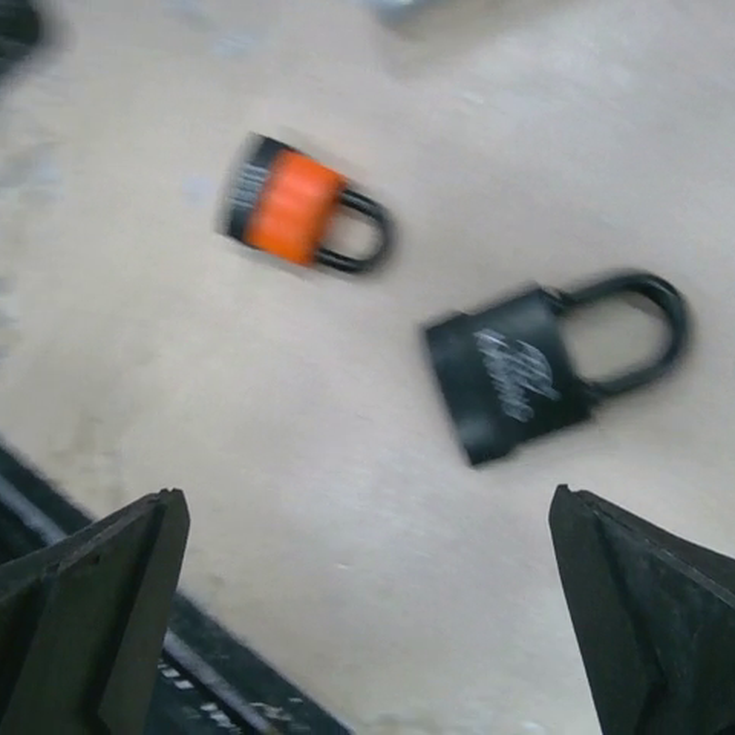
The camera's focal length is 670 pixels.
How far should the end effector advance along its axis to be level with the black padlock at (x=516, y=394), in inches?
2.8 inches forward.

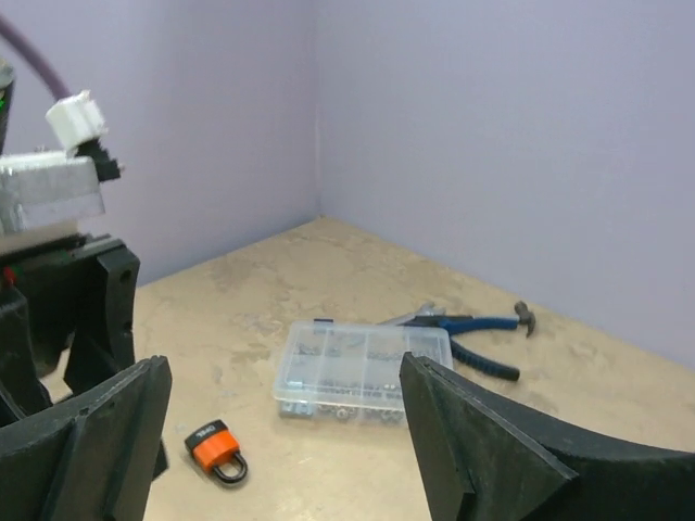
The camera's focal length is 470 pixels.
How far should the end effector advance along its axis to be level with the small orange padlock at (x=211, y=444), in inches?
4.7 inches forward.

